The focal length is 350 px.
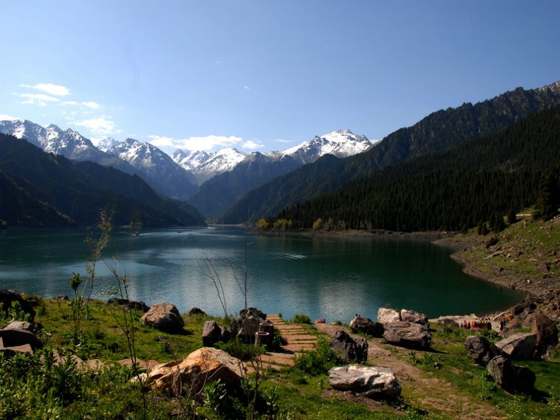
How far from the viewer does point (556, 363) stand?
1725 cm

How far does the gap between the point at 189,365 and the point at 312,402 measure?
13.4 feet

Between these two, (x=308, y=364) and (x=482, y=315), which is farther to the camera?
(x=482, y=315)

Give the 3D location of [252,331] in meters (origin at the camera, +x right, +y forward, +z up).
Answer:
(-1.42, 17.75, -6.21)

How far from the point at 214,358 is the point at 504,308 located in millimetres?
47442

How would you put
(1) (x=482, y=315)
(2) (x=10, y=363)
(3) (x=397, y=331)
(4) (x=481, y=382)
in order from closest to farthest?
(2) (x=10, y=363)
(4) (x=481, y=382)
(3) (x=397, y=331)
(1) (x=482, y=315)

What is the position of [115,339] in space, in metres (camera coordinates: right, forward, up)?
(-6.80, 14.41, -5.33)

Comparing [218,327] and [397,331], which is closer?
[218,327]

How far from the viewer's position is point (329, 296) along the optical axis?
172ft

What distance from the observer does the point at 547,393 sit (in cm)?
1357

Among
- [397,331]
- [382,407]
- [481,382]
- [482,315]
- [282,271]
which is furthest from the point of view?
[282,271]

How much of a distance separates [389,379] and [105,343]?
35.3ft

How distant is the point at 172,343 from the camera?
1580cm

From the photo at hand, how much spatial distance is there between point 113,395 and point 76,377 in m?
1.09

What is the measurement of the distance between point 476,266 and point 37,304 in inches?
3014

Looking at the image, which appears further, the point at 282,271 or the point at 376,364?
the point at 282,271

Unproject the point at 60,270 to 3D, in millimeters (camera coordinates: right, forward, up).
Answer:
(-43095, 68438, -11867)

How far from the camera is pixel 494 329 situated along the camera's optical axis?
1235 inches

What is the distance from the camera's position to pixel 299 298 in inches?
2029

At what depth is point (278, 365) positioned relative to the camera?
14.3 meters

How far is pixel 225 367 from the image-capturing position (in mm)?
9953

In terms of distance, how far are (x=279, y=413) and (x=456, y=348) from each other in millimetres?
15676

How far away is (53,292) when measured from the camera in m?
50.5
